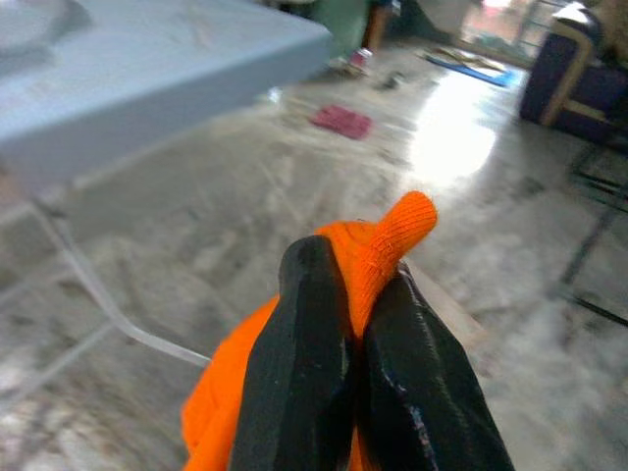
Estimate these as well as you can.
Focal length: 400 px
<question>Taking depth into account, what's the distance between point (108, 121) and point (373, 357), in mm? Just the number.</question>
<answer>287</answer>
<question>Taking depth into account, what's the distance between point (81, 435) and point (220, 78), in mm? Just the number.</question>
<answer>777</answer>
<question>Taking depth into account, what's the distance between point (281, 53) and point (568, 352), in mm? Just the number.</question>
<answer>1105</answer>
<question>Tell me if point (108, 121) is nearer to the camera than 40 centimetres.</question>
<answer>yes</answer>
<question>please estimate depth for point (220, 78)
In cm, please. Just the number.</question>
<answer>35</answer>
